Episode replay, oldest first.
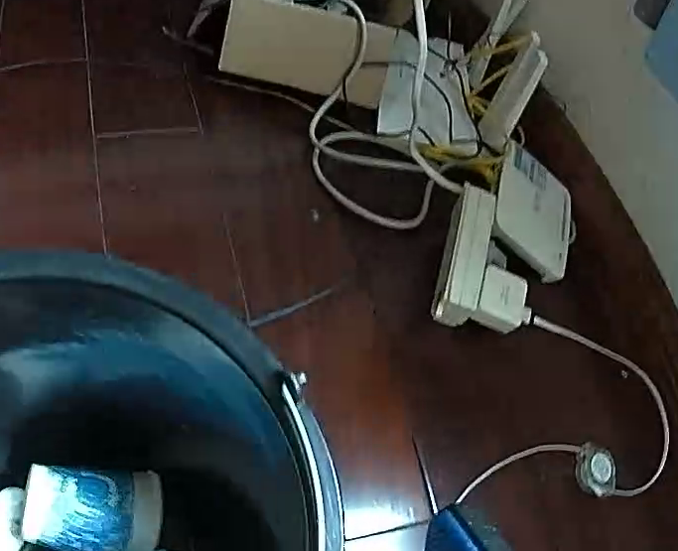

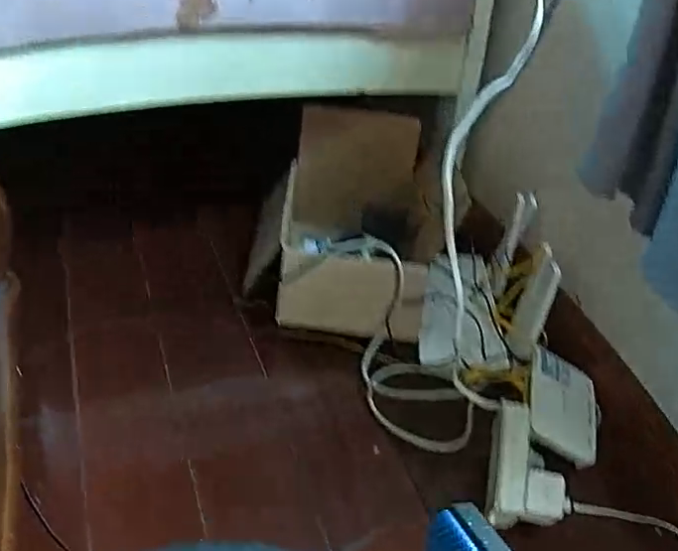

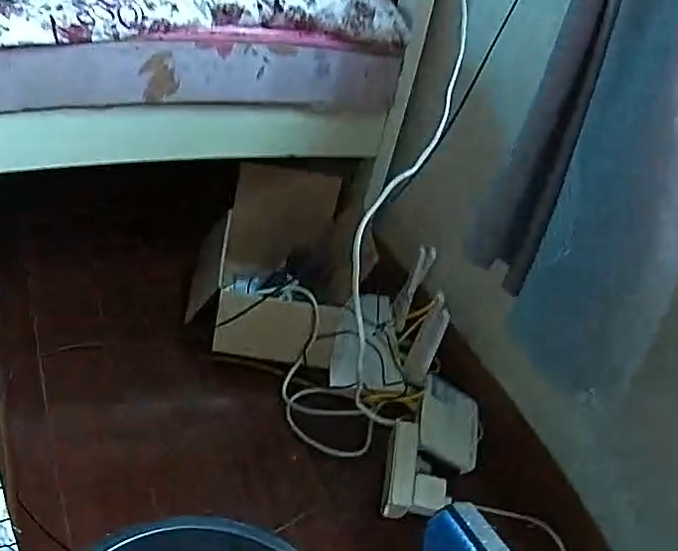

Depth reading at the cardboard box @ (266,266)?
About 1134mm

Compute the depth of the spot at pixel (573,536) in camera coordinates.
About 790mm

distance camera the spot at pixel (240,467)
About 791mm

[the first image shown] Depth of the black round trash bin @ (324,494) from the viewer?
About 215mm

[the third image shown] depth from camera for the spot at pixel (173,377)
About 887mm

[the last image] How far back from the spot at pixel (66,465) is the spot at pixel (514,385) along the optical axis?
About 225mm

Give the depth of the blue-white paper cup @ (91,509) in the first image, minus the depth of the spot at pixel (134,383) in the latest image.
-534mm

